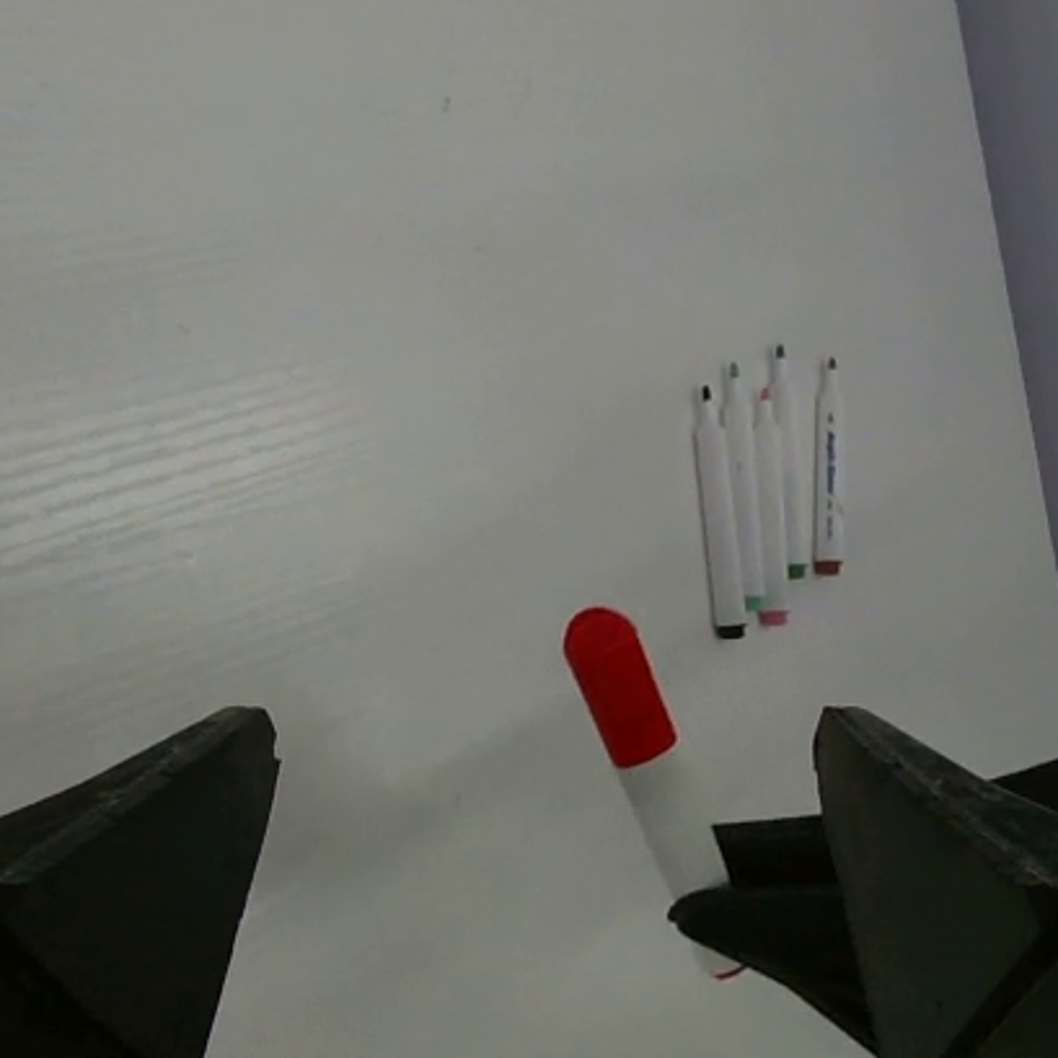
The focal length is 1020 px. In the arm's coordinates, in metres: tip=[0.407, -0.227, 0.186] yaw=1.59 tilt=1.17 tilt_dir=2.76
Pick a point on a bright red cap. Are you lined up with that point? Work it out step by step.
Bright red cap: at (606, 655)
Going straight down, the gripper lands at: (132, 731)
Offset right in the image ≈ 0.019 m
Offset up in the image ≈ 0.012 m
Image right, in the arm's axes = (cos(yaw), sin(yaw)) = (cos(1.59), sin(1.59)) = (-0.019, 1.000)
Image up, in the arm's axes = (-sin(yaw), cos(yaw)) = (-1.000, -0.019)
Move = offset right * image right + offset up * image up = 0.019 * (-0.019, 1.000) + 0.012 * (-1.000, -0.019) = (-0.012, 0.019) m
Target = tip + move = (0.407, -0.227) + (-0.012, 0.019) = (0.395, -0.208) m
Length of the move = sqrt((-0.012)^2 + 0.019^2) = 0.022 m
Lined up (within 0.02 m)? 0.022 >= 0.02, so no
